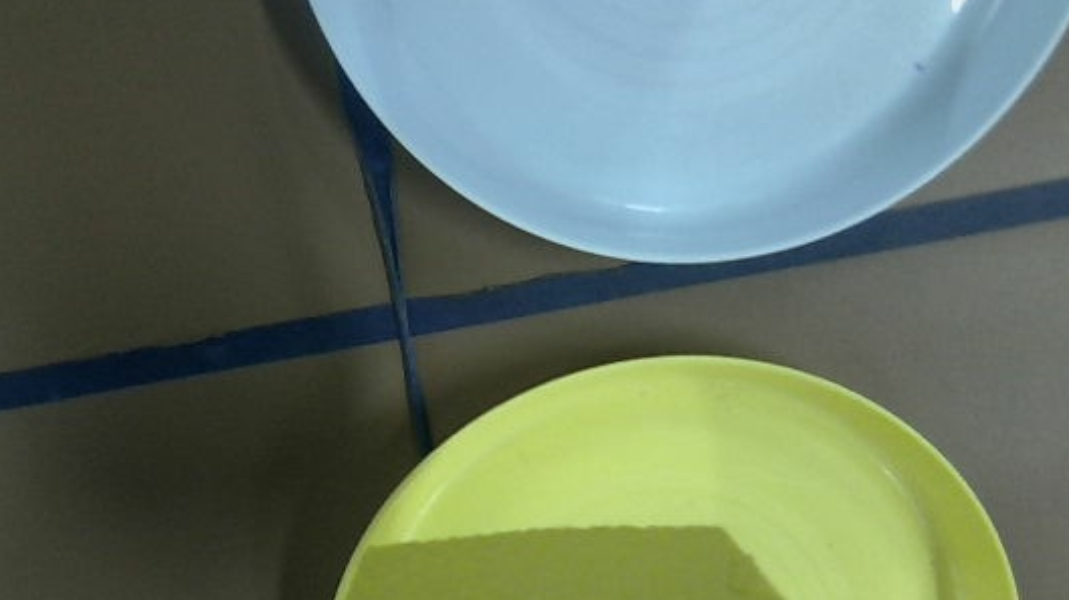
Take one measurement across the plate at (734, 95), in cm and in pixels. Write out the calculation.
Actual span ~ 15.9 cm
Edge pixels: (358, 87), (1023, 87)
Apparent span = 1023 - 358 = 665 px
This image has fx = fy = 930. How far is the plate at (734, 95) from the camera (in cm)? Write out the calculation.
Depth = focal length * actual span / apparent span = 930 * 15.9 / 665 = 22.2 cm
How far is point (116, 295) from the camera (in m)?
0.248
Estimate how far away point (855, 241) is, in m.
0.248
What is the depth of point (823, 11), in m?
0.230
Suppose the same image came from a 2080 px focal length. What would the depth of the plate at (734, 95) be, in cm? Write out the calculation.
Depth = focal length * actual span / apparent span = 2080 * 15.9 / 665 = 49.7 cm
